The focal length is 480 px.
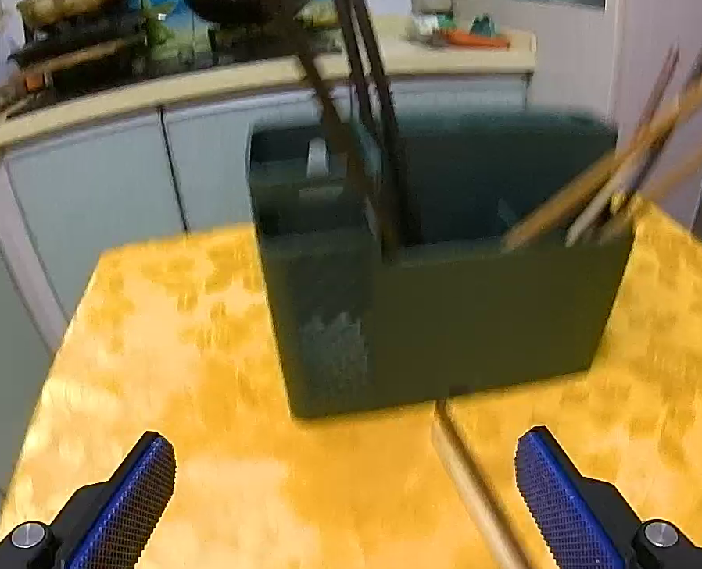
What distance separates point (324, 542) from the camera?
0.722 ft

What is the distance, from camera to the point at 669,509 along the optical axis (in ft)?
0.689

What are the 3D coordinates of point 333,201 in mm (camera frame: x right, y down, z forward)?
(-7, -36, 205)

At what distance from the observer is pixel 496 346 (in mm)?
271

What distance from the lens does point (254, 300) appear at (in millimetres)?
396

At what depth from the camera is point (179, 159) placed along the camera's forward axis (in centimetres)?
88.0

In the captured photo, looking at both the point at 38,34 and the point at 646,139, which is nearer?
the point at 646,139

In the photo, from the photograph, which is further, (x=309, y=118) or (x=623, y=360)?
(x=623, y=360)

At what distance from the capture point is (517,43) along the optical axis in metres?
0.913

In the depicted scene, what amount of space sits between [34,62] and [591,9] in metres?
1.108

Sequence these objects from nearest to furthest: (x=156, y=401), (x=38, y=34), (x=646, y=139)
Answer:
(x=646, y=139) → (x=156, y=401) → (x=38, y=34)

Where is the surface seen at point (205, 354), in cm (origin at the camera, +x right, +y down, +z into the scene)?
(-10.8, 5.1, 34.2)

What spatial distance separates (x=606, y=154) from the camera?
0.832 ft

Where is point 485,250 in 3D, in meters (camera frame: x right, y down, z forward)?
(0.066, -0.017, 0.230)

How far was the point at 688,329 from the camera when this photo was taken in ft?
1.095

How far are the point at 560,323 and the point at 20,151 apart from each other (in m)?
0.992

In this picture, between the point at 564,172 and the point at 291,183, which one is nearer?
the point at 291,183

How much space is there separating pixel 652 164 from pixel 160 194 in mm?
883

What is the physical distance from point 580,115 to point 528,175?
6.0 cm

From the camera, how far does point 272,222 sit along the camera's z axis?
0.689 feet

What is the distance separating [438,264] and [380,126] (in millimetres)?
73

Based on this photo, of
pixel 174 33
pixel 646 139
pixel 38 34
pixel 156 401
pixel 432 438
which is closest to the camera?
pixel 646 139

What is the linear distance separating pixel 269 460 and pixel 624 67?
79.0 cm
